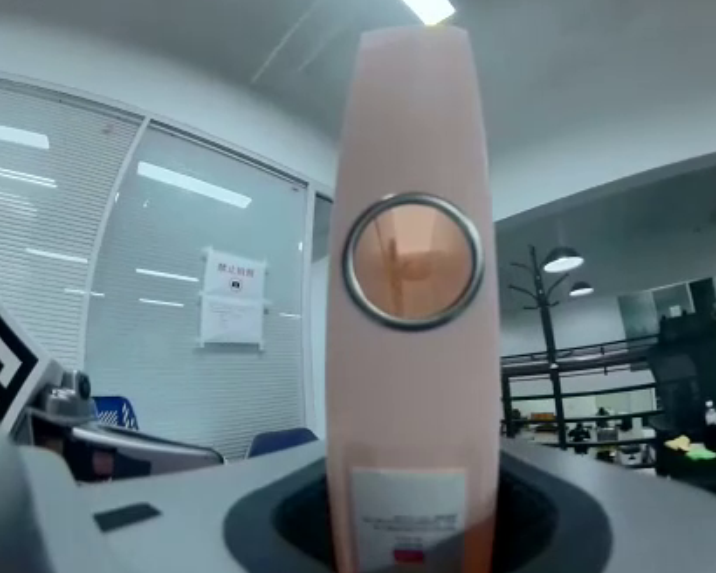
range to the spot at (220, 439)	45 in
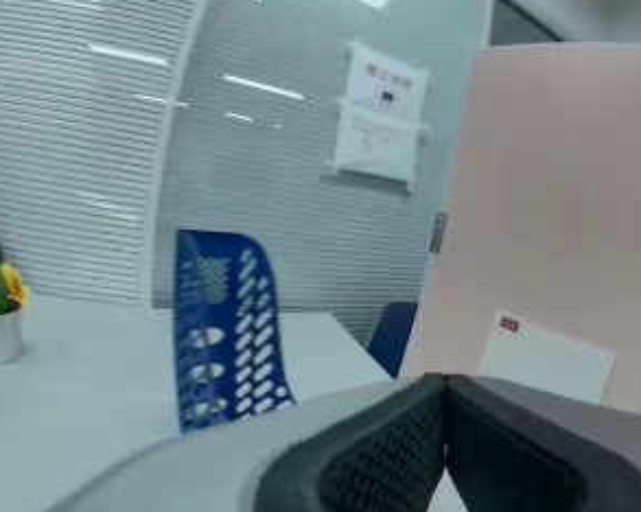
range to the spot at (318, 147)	44 in
